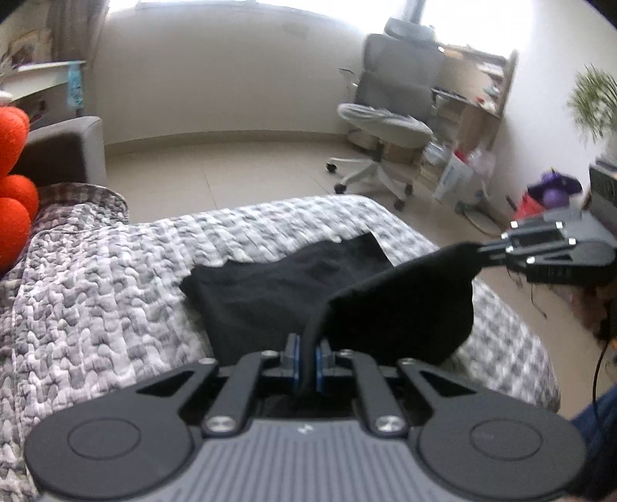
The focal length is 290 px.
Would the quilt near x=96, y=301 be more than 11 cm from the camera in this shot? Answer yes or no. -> yes
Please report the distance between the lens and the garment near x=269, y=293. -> 28.0 cm
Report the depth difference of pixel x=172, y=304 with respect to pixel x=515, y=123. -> -103.8 cm
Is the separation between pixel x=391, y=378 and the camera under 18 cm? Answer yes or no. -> yes
